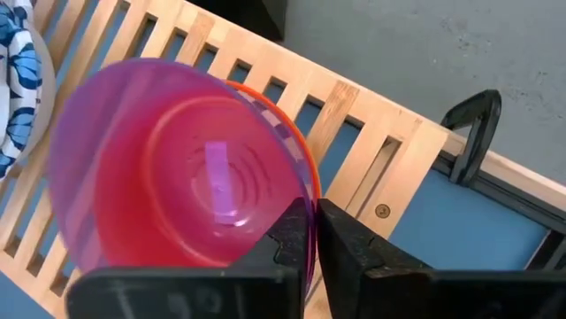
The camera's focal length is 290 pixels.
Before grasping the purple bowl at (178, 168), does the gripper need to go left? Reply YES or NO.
YES
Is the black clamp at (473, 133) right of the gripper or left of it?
Right.
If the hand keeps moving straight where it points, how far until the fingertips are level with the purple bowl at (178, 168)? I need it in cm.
That'd be 3.2cm.
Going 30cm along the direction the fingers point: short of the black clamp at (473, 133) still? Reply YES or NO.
NO
